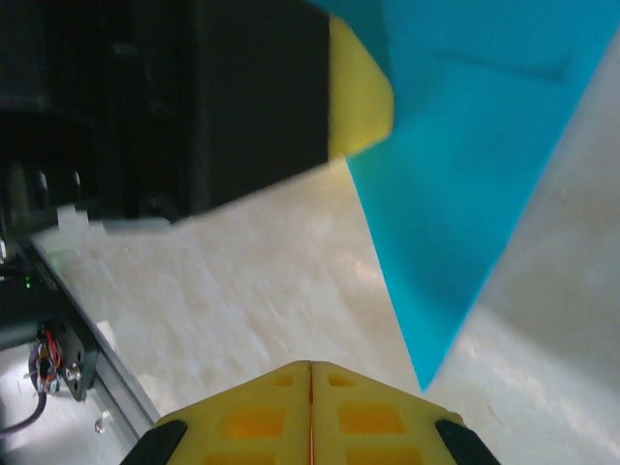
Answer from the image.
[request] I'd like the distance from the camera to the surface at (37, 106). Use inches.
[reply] 2.2in
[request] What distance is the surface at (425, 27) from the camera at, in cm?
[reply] 11.4cm
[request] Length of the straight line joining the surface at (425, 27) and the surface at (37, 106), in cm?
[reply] 10.4cm
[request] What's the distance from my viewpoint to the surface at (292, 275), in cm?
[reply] 16.2cm
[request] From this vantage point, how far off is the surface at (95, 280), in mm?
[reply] 292mm
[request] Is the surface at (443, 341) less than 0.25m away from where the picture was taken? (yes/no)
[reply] yes
